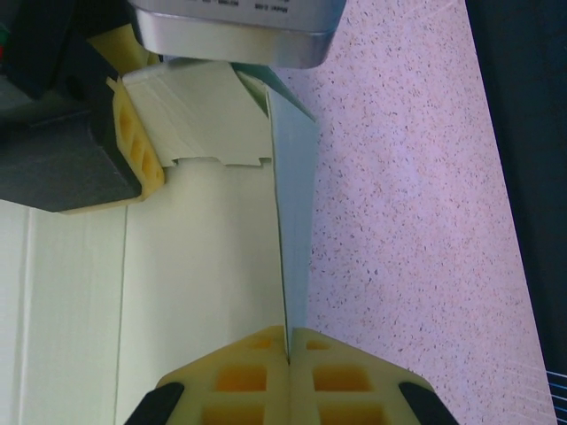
> Find the distance between the surface at (538, 42) and the camera. A rough figure will do. Say it as you would aloud.
Fifteen inches
> How far back from the lens is the surface at (112, 211)? A rough figure will do. Say it as you would aloud.
Seven inches
> Say the depth of the surface at (239, 178). A rough figure will do. Say it as you would aloud.
Six inches
> Is it more than 5 inches from the camera to the surface at (376, 197)? Yes or no?
Yes
> Work out whether the surface at (134, 251) or the surface at (115, 170) is the more distant one.
The surface at (134, 251)
